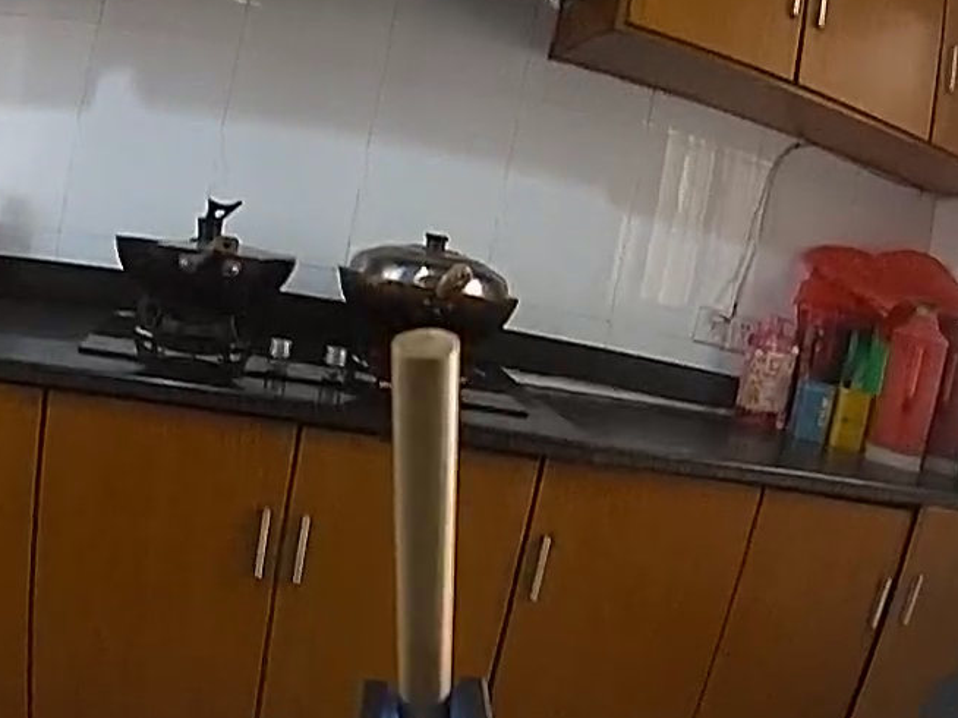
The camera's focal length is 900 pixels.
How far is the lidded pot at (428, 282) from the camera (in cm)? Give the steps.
Actual size ≈ 29.9 cm
Edge pixels: (340, 286), (511, 292)
Apparent size = √((511 - 340)² + (292 - 286)²) = 171 px
Depth = focal length × actual size / apparent size = 900 × 29.9 / 171 = 157.4 cm
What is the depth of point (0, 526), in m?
1.265
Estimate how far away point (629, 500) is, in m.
1.456
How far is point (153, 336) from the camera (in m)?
1.467
